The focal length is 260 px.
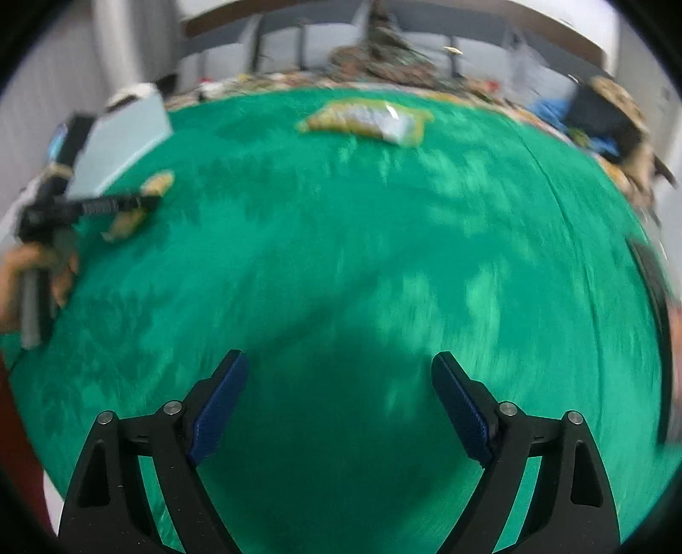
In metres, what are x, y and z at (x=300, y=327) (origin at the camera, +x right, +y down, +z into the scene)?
(-0.019, 0.024, 0.134)

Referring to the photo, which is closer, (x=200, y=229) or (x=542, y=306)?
(x=542, y=306)

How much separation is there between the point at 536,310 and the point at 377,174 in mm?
166

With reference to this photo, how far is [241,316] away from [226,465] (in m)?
0.081

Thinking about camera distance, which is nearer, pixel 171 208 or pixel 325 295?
pixel 325 295

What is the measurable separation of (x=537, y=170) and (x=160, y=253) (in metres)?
0.408

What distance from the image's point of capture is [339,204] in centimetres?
19.0

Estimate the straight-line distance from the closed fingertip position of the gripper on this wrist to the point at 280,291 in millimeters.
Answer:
50

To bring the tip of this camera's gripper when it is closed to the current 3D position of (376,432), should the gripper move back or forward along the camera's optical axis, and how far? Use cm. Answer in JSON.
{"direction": "back", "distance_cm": 2.7}

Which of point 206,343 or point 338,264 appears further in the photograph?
point 338,264

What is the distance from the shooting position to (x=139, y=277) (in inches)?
6.42

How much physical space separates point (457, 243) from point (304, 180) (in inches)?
5.32

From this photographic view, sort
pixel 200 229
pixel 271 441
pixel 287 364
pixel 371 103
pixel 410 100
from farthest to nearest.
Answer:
1. pixel 410 100
2. pixel 371 103
3. pixel 200 229
4. pixel 287 364
5. pixel 271 441

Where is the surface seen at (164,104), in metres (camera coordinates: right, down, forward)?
(-1.016, -1.047, 1.029)

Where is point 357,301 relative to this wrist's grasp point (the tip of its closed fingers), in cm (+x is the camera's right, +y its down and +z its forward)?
(1.0, -2.6, 1.3)

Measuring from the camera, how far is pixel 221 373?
3.59 inches

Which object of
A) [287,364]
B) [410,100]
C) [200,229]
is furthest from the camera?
[410,100]

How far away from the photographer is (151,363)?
123mm

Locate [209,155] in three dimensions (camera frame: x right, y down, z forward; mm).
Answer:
(-160, -158, 274)

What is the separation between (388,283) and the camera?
14.7cm

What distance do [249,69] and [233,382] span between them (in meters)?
1.503

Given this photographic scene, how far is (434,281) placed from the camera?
0.481 feet

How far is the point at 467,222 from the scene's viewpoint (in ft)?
0.575

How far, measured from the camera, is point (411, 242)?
16.5 cm

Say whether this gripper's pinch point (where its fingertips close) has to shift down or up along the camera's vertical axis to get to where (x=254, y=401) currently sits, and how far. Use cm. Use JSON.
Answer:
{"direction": "down", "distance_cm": 2.1}

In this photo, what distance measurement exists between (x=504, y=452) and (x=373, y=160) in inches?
9.50

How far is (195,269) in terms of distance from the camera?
0.535 feet
